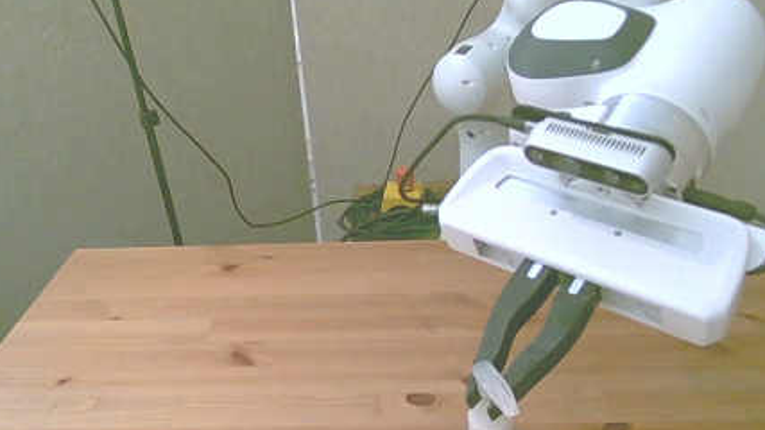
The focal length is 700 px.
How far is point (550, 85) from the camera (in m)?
0.501
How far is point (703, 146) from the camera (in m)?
0.448
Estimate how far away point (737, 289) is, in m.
0.389
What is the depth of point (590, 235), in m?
0.438
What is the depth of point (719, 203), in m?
0.435
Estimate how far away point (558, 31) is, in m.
0.478
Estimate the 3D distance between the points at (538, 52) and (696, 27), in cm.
10.3
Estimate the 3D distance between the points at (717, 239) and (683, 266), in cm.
2.6
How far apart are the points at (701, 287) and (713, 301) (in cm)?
1.1
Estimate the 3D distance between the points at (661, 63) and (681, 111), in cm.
4.1
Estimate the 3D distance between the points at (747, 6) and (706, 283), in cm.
21.7
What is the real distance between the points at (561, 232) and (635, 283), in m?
0.060
